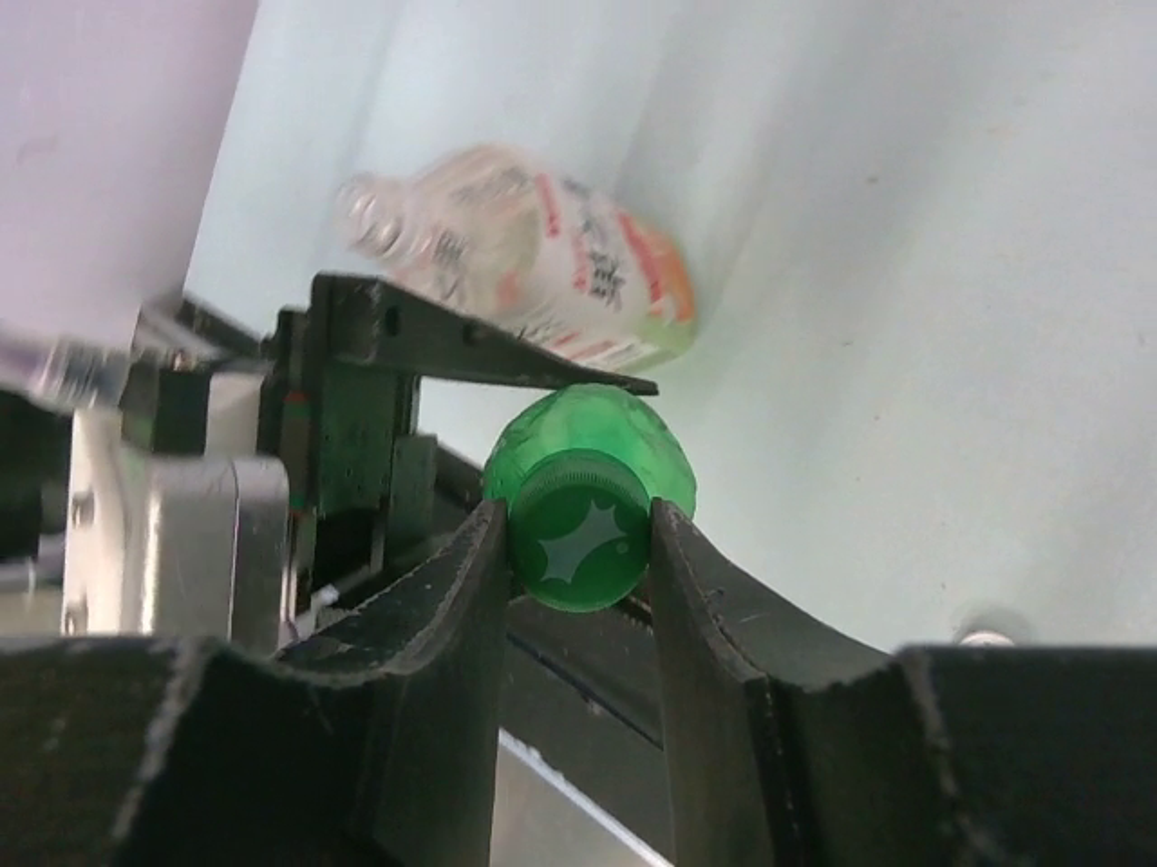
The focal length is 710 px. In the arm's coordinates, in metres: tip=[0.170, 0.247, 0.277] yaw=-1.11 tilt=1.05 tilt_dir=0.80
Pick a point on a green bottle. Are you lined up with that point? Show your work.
Green bottle: at (581, 465)
Spot straight below the gripper: (580, 518)
Error right in the picture: about 0.003 m
Error up in the picture: about 0.011 m
Picture right, in the arm's axes = (cos(yaw), sin(yaw)) = (cos(-1.11), sin(-1.11)) = (0.445, -0.896)
Picture up, in the arm's axes = (-sin(yaw), cos(yaw)) = (0.896, 0.445)
Move = error right * picture right + error up * picture up = 0.003 * (0.445, -0.896) + 0.011 * (0.896, 0.445) = (0.011, 0.002) m
New position = tip + move = (0.170, 0.247) + (0.011, 0.002) = (0.181, 0.249) m
Distance to move = sqrt(0.011^2 + 0.002^2) = 0.011 m
Lined up (within 0.02 m)? 0.011 < 0.02, so yes
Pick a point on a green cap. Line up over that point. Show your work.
Green cap: at (581, 513)
Spot straight below the gripper: (580, 518)
Error right in the picture: about 0.004 m
Error up in the picture: about 0.000 m
Picture right, in the arm's axes = (cos(yaw), sin(yaw)) = (cos(-1.11), sin(-1.11)) = (0.445, -0.896)
Picture up, in the arm's axes = (-sin(yaw), cos(yaw)) = (0.896, 0.445)
Move = error right * picture right + error up * picture up = 0.004 * (0.445, -0.896) + 0.000 * (0.896, 0.445) = (0.002, -0.004) m
New position = tip + move = (0.170, 0.247) + (0.002, -0.004) = (0.172, 0.243) m
Distance to move = sqrt(0.002^2 + (-0.004)^2) = 0.004 m
Lined up to begin with (within 0.02 m)? 0.004 < 0.02, so yes
